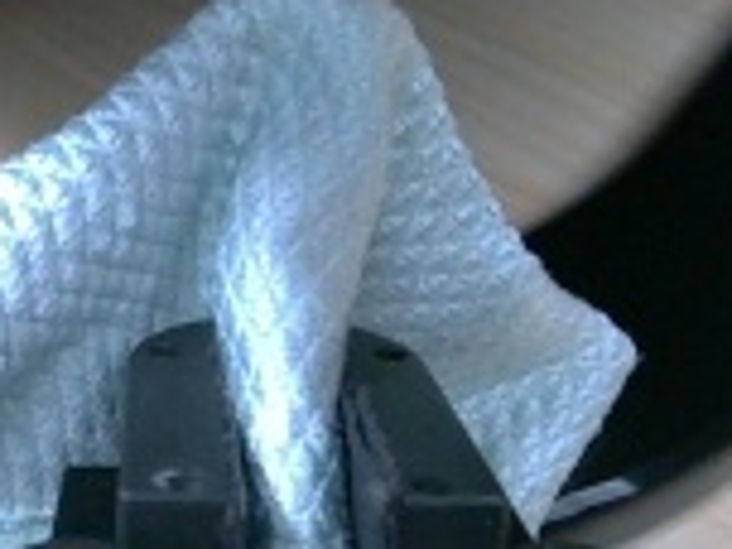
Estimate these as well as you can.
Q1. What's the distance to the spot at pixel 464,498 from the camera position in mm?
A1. I'd estimate 66 millimeters.

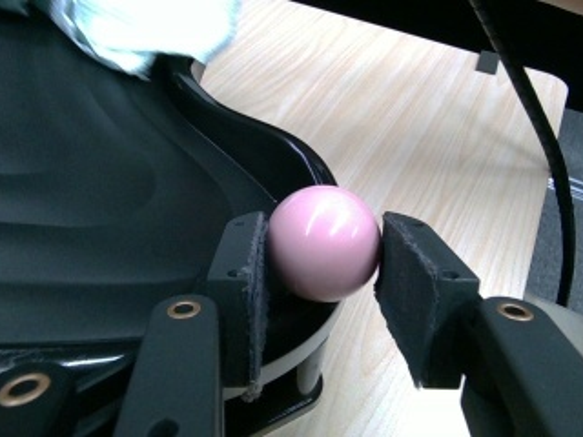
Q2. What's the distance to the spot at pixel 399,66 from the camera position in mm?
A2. I'd estimate 426 millimeters.

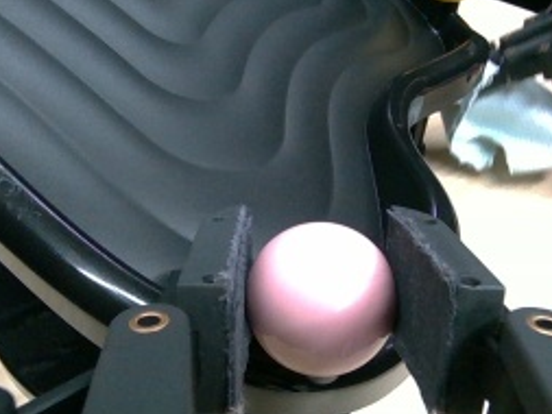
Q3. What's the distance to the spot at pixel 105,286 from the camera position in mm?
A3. I'd estimate 97 millimeters.

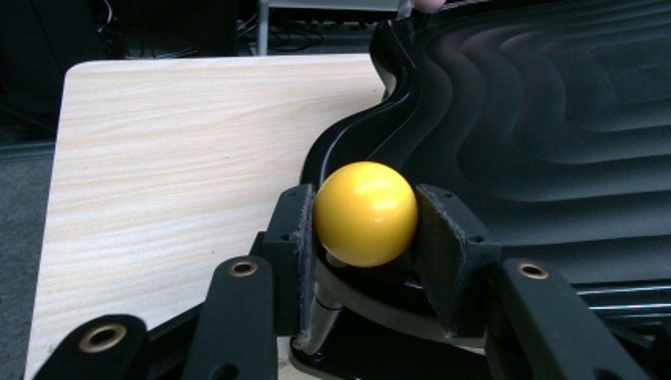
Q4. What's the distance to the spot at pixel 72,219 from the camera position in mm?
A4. I'd estimate 230 millimeters.

